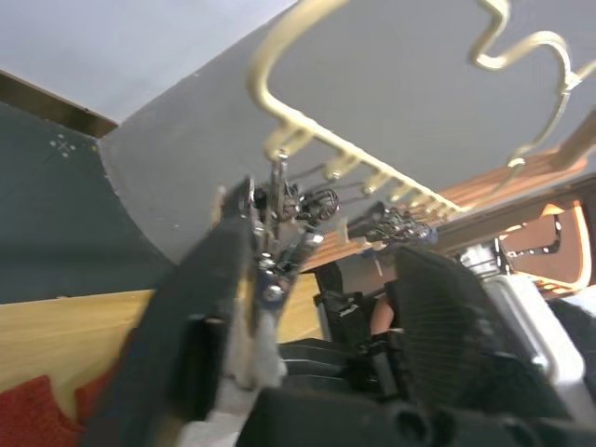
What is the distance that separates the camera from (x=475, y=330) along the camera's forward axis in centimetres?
7.0

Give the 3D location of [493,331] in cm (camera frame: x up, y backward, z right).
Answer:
(-2.0, -6.8, 3.6)

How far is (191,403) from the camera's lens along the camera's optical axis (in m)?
0.065

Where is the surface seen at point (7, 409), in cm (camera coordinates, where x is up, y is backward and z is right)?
(-14.0, -26.9, -21.7)

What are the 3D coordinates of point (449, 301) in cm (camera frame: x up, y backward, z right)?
(-1.7, -7.8, 3.2)

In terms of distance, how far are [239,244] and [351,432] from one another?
5.0cm

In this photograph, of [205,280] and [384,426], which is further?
[205,280]

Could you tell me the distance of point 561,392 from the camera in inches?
4.24

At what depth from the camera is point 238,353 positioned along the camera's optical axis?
0.330ft

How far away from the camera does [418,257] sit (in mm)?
92

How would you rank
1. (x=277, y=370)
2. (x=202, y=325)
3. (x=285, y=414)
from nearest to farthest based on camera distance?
1. (x=285, y=414)
2. (x=202, y=325)
3. (x=277, y=370)

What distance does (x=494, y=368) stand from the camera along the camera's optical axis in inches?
2.52

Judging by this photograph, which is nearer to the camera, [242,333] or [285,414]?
[285,414]

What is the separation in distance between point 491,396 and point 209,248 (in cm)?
6.3

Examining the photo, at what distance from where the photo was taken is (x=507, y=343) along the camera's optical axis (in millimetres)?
66

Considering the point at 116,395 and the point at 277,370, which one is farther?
the point at 277,370

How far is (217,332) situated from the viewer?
65 millimetres

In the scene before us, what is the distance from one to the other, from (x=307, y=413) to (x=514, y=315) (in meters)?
0.102

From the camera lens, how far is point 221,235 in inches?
3.44

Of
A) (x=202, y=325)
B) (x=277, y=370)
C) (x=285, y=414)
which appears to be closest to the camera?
(x=285, y=414)

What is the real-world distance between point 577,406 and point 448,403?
0.225 ft

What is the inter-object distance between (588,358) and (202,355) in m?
0.119
